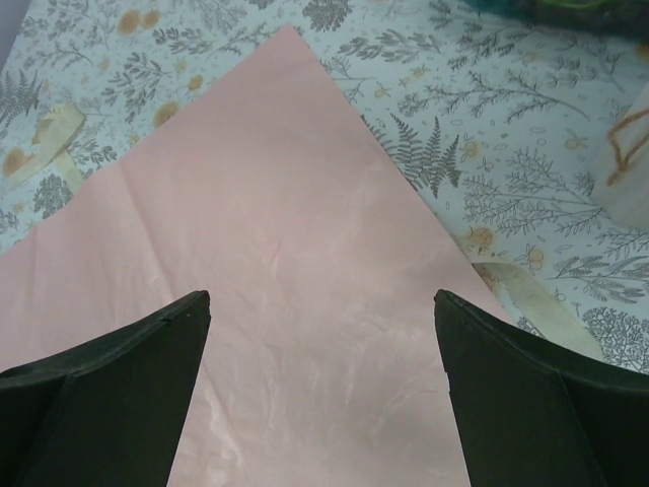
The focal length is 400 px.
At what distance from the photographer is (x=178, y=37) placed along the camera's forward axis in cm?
50.6

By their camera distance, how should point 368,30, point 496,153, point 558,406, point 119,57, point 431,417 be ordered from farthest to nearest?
1. point 119,57
2. point 368,30
3. point 496,153
4. point 431,417
5. point 558,406

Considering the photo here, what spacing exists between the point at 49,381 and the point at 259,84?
17.00 inches

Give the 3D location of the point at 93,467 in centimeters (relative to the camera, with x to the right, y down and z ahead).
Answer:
(-4.5, 4.3, 7.7)

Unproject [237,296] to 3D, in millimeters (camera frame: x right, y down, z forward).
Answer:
(-87, 49, 400)

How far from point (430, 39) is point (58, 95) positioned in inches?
20.61

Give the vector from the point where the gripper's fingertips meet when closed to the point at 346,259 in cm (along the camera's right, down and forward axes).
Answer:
(2.1, -0.9, 21.7)

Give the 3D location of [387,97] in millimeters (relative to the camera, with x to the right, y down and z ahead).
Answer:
(61, -146, 388)

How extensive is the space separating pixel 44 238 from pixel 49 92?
23.4cm

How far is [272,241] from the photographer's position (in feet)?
1.306

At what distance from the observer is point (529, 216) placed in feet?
1.061

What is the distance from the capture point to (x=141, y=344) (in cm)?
9.4

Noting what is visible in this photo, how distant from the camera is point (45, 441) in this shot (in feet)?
0.206

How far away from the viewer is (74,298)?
477 millimetres

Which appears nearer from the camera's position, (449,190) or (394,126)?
(449,190)

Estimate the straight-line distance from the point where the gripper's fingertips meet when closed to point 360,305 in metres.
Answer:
0.209

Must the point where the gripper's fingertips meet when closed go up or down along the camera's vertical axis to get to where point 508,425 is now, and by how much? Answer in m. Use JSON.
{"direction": "down", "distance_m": 0.021}

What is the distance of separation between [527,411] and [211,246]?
38.0 cm

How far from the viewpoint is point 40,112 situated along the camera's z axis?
0.577 m

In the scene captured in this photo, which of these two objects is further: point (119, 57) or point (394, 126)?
point (119, 57)

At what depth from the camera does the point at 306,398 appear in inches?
13.97

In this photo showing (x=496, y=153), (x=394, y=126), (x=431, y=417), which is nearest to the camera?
(x=431, y=417)

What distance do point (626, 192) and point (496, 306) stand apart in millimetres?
117

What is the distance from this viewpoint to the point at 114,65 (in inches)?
21.25

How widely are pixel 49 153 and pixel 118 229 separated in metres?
0.187

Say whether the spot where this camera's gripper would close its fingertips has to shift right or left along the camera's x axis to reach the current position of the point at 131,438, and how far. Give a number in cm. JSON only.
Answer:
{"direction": "left", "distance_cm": 4.3}

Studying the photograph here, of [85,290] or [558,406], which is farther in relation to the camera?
[85,290]
